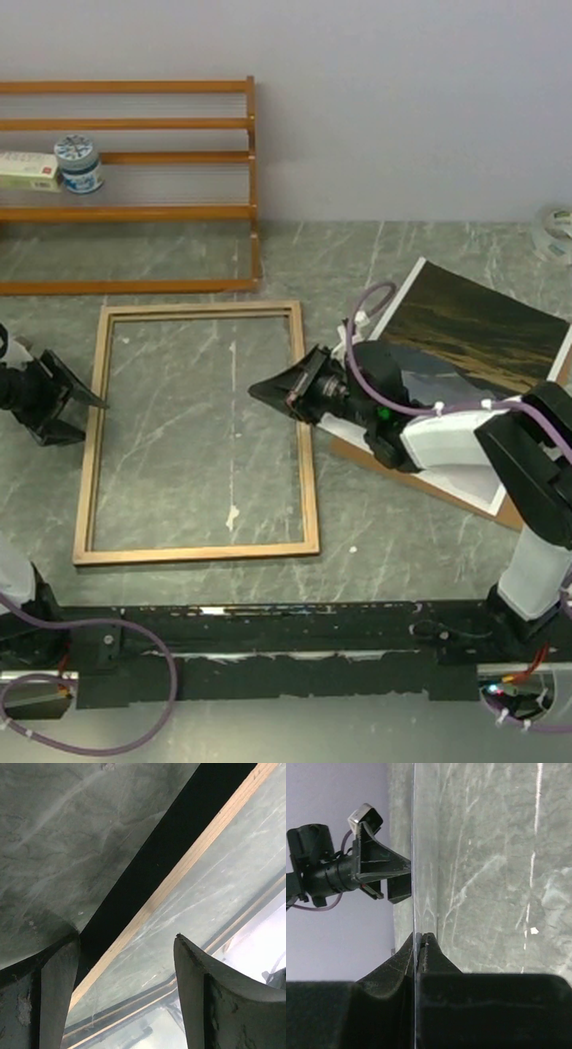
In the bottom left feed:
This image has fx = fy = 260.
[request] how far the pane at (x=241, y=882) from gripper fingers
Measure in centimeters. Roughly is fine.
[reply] 19 cm.
